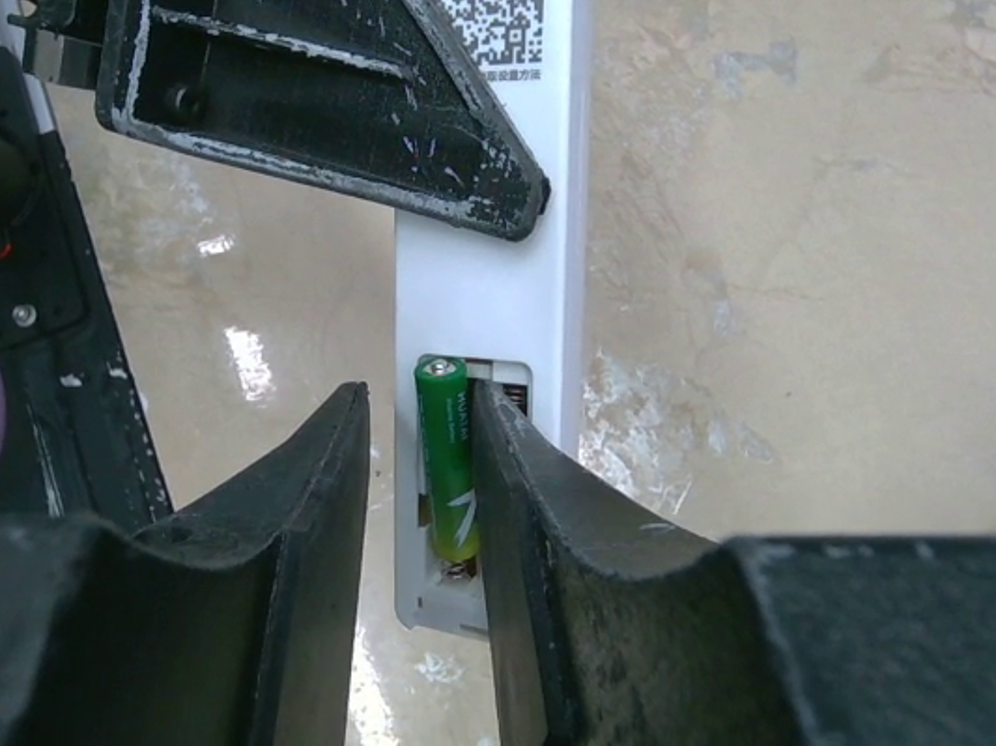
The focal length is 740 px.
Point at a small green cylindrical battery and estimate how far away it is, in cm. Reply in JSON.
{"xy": [441, 380], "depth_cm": 14.1}
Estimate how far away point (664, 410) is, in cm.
42.8
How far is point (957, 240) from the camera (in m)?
0.44
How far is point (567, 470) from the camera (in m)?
0.10
